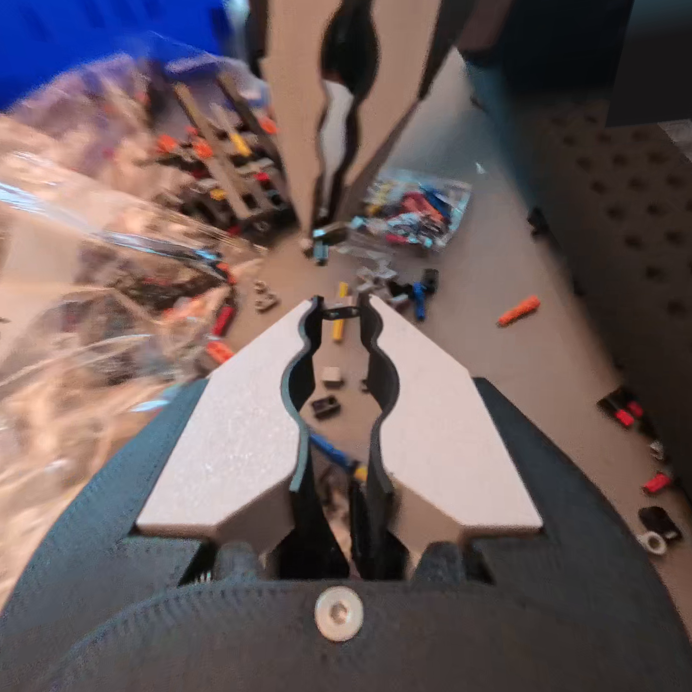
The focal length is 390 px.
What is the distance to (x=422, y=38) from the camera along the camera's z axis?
144 mm

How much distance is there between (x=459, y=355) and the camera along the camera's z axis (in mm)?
216

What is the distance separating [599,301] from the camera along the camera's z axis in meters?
0.208

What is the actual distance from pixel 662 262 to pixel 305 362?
206 millimetres

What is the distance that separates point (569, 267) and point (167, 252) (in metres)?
0.242

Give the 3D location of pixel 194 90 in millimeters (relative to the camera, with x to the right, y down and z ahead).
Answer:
(-116, -195, 295)

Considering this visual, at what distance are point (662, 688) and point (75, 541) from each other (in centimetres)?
8.1

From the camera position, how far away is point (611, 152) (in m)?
0.244

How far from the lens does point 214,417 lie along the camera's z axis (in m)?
0.083

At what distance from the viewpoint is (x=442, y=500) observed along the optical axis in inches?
2.63

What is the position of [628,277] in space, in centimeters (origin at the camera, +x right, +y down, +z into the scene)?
(14.4, -3.5, 20.1)

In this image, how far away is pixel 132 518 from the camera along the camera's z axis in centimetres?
6.4

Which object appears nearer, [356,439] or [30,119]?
[356,439]

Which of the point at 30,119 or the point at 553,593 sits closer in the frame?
the point at 553,593

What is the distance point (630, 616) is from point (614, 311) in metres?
0.186

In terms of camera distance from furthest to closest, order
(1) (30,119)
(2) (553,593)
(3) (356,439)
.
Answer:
(1) (30,119) > (3) (356,439) > (2) (553,593)

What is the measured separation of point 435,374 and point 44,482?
0.168m

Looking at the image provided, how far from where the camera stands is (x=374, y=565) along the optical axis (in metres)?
0.157

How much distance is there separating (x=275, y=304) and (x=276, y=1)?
0.474 feet

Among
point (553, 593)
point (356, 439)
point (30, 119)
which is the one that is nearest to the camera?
point (553, 593)

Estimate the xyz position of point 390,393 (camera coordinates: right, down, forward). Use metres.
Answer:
(0.011, 0.012, 0.097)

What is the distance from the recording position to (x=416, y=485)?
0.069m

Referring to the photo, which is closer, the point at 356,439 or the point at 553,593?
the point at 553,593
